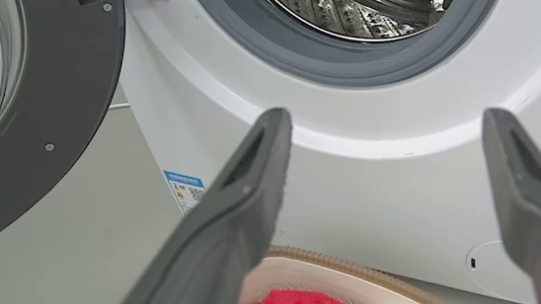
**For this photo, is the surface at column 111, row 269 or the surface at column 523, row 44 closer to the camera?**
the surface at column 523, row 44

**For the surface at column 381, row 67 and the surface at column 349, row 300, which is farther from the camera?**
the surface at column 349, row 300

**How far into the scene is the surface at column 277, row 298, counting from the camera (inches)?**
~21.2 in

